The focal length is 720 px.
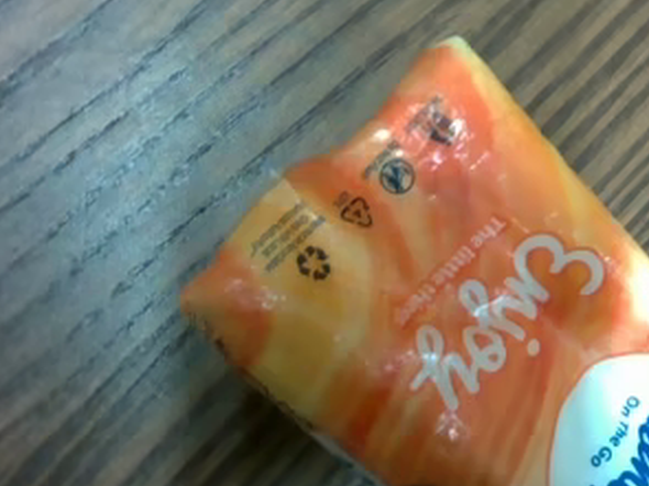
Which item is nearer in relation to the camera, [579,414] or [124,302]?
[579,414]

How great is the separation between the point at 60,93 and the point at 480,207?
0.07 meters

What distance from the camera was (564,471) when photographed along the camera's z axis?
92mm

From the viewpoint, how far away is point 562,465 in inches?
3.62

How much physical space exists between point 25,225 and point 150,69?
30 mm

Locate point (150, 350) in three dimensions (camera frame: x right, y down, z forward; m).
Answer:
(-0.026, 0.017, 0.117)

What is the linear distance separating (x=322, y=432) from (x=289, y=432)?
0.080ft

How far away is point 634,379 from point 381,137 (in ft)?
0.16

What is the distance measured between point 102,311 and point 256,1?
2.13 inches

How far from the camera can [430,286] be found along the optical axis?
3.65 inches

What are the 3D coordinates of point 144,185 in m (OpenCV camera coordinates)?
(-0.027, -0.009, 0.118)

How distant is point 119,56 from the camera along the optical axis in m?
0.12

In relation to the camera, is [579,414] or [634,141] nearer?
[579,414]

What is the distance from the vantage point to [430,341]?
0.09 meters

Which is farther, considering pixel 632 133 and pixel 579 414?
pixel 632 133

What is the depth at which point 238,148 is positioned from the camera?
0.12 m

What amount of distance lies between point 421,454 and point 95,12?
0.08 m

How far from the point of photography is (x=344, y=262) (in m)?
0.09

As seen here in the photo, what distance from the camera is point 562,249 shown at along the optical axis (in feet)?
0.30

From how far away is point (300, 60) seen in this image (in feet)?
0.39

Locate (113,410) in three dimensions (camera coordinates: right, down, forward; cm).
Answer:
(-3.2, 2.6, 11.7)
